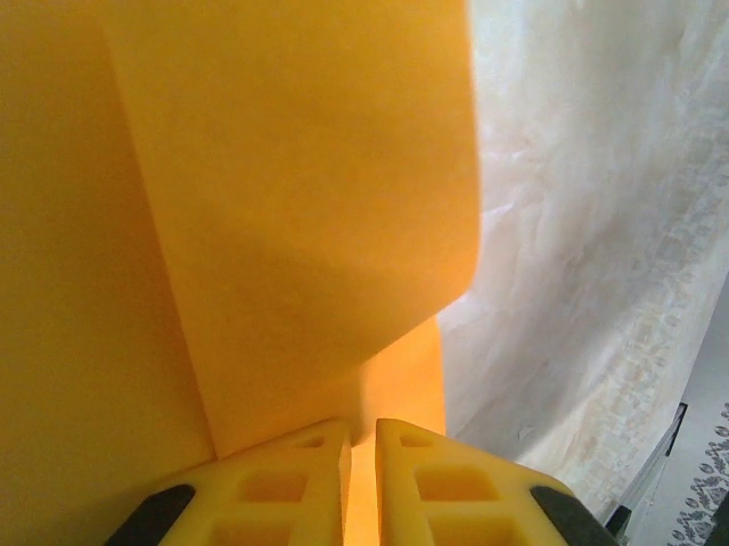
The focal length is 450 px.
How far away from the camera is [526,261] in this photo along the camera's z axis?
0.128 meters

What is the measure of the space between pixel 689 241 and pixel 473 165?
0.260 metres

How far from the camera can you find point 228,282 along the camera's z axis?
0.063 metres

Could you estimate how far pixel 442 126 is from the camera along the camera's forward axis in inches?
3.34

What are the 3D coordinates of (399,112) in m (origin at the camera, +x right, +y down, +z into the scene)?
(0.007, -0.028, 0.076)

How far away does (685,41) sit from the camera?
0.164 meters

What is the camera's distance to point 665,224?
22.5 cm

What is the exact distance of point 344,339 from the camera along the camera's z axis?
83 millimetres

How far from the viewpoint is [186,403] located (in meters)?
0.064

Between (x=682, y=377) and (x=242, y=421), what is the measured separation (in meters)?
0.535

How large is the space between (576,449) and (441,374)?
178 millimetres

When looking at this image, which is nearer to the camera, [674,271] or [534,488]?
[534,488]

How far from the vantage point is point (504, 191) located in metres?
0.109

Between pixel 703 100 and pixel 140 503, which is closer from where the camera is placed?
pixel 140 503

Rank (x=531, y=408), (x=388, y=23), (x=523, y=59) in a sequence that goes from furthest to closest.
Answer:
1. (x=531, y=408)
2. (x=523, y=59)
3. (x=388, y=23)

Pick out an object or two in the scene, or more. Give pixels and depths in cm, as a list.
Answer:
- paper (285,205): 6.5 cm

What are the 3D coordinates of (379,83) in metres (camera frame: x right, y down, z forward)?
(0.004, -0.031, 0.071)
